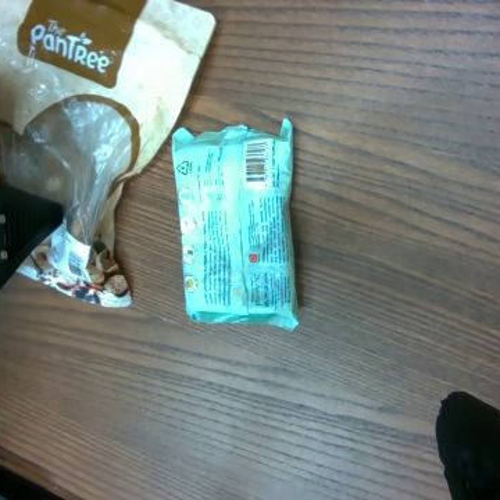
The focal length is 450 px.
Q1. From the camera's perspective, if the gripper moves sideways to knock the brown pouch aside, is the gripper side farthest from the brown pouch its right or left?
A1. Right

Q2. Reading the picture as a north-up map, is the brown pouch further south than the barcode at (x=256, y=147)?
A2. No

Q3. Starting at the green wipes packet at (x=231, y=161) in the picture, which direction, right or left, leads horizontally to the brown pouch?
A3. Left

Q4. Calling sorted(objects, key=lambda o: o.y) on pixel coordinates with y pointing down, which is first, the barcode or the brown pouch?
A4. The brown pouch

